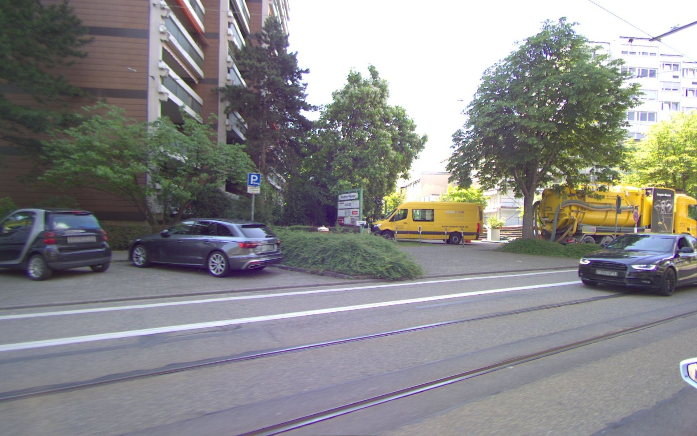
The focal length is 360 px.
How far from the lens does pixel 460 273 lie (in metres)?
10.9

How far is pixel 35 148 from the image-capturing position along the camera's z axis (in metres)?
14.2

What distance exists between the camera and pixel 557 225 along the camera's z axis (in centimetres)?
1991

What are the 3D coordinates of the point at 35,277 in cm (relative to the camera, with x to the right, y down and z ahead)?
(-692, 120, 784)

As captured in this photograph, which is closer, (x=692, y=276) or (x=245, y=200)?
(x=692, y=276)

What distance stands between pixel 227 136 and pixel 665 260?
84.0ft

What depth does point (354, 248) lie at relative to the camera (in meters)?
10.2

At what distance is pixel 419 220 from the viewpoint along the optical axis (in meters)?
22.6

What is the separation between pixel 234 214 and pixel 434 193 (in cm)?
2989

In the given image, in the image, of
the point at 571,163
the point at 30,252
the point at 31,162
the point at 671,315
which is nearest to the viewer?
the point at 671,315

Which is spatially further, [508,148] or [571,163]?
[571,163]

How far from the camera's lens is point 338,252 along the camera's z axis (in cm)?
1008

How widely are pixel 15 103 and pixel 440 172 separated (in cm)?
4769

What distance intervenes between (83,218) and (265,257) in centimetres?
433

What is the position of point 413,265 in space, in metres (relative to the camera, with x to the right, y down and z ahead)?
(1.85, 1.27, 10.61)

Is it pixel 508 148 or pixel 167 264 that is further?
pixel 508 148

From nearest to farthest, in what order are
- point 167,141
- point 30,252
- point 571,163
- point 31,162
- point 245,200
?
point 30,252 < point 167,141 < point 31,162 < point 571,163 < point 245,200

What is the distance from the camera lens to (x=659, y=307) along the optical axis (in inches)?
264

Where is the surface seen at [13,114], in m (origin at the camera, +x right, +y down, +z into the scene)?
(-11.96, -3.62, 12.67)

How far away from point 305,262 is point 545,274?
7303 millimetres

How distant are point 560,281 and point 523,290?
244 cm

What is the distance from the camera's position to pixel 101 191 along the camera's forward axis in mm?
16777

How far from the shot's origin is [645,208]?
20.7 metres
